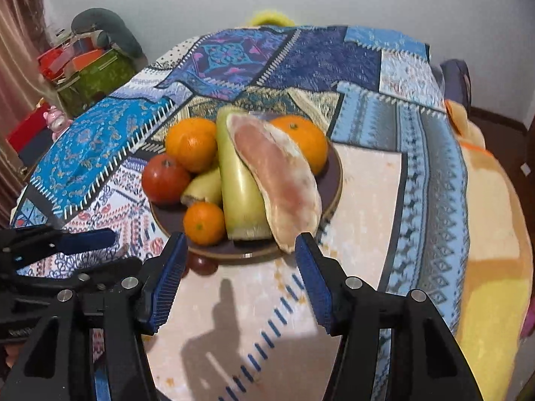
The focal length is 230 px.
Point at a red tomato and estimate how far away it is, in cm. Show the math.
Position in the image: (166, 179)
Opposite edges: (152, 202), (175, 159)
Span in the image = √((175 − 152)² + (202 − 159)²) = 49 px
True span ≈ 4.4 cm
Distance = focal length × true span / span in the image = 230 × 4.4 / 49 = 20.7 cm
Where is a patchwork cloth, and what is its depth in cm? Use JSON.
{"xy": [370, 92], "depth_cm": 29.8}
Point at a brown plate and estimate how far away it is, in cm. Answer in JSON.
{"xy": [170, 216], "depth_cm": 21.0}
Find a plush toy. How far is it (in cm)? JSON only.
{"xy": [57, 121], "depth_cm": 71.7}
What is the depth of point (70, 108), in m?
1.269
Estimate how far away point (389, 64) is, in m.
0.319
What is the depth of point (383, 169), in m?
0.204
